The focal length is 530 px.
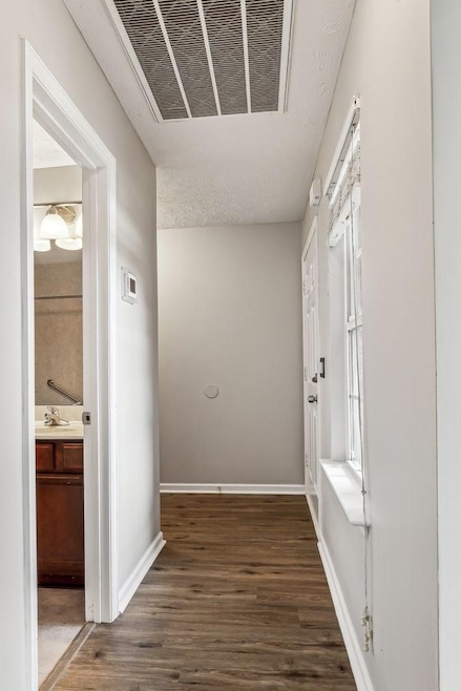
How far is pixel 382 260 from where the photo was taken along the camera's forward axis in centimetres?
149

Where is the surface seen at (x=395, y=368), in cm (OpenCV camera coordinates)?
(42, 6, 135)

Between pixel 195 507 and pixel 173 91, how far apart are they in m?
3.07

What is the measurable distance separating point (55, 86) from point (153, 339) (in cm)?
180

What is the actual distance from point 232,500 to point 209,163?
2.71 meters

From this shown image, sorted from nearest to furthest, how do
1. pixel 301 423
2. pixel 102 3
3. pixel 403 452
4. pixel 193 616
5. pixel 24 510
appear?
pixel 403 452 < pixel 24 510 < pixel 102 3 < pixel 193 616 < pixel 301 423

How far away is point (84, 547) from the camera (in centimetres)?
253

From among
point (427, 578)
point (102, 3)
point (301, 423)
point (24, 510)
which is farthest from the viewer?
point (301, 423)

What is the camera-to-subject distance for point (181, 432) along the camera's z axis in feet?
15.8

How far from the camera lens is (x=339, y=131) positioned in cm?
233

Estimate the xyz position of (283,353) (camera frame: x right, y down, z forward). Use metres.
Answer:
(0.47, 0.07, 4.80)

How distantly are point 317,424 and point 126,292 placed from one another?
160 cm

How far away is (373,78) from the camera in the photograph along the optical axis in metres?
1.59

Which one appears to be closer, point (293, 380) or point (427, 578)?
point (427, 578)

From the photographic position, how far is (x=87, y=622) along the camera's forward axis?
7.65 ft

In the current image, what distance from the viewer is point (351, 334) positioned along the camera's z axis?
254cm

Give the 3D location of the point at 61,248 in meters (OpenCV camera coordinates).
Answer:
(-1.13, -0.65, 3.51)

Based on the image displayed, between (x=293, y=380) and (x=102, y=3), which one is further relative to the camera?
(x=293, y=380)

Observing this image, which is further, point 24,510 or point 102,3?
point 102,3

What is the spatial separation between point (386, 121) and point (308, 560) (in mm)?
2472

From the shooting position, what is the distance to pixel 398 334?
131cm

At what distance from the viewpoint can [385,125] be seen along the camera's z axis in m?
1.42

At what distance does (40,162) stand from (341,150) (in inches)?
76.5
